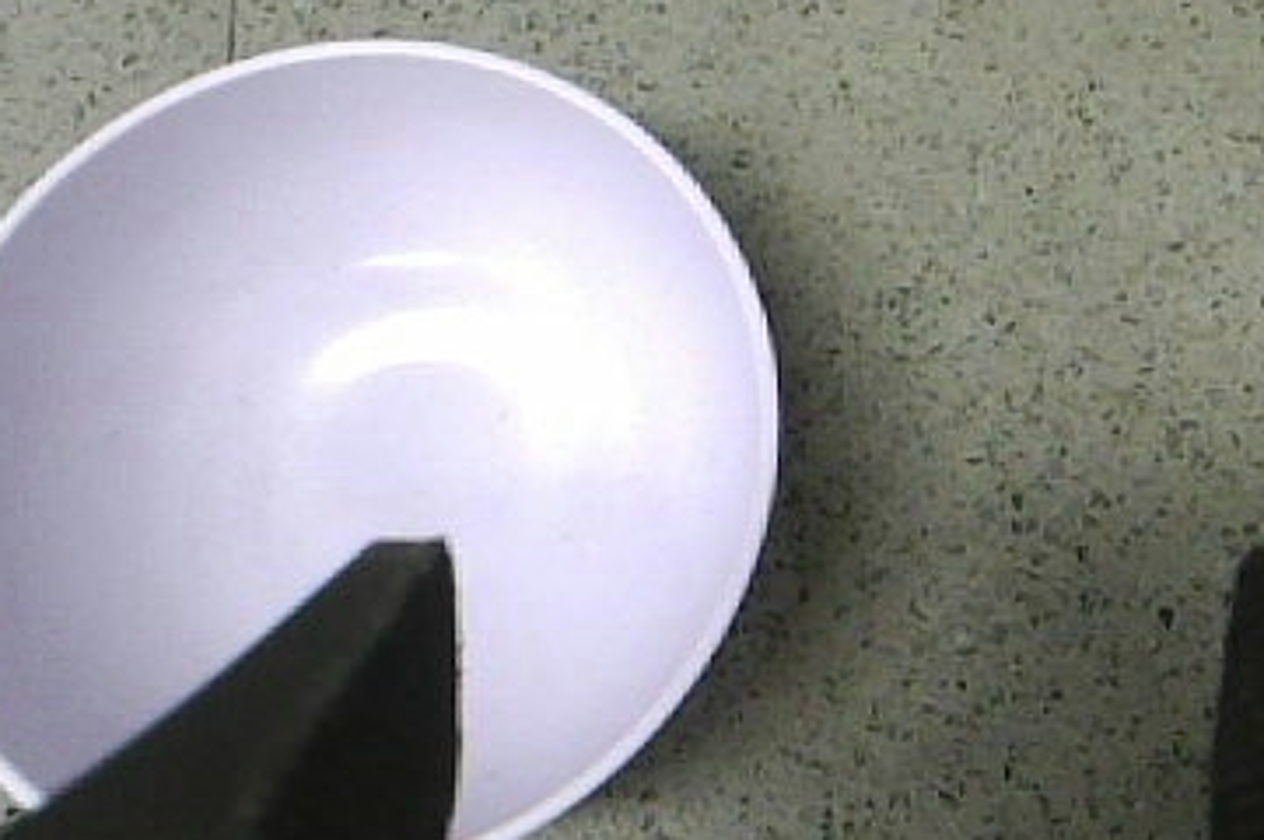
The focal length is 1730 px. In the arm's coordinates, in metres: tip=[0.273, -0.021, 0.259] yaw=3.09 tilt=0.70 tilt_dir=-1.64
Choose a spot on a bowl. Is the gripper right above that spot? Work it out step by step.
Bowl: at (330, 386)
Spot straight below the gripper: (813, 768)
Error right in the image ≈ -0.088 m
Error up in the image ≈ 0.066 m
Image right, in the arm's axes = (cos(yaw), sin(yaw)) = (cos(3.09), sin(3.09)) = (-0.999, 0.052)
Image up, in the arm's axes = (-sin(yaw), cos(yaw)) = (-0.052, -0.999)
Move = error right × image right + error up × image up = -0.088 × (-0.999, 0.052) + 0.066 × (-0.052, -0.999) = (0.084, -0.071) m
Goal = tip + move = (0.273, -0.021) + (0.084, -0.071) = (0.357, -0.092) m
Distance to move = √(0.084² + (-0.071)²) = 0.110 m
Lined up (within 0.02 m)? 0.110 ≥ 0.02, so no
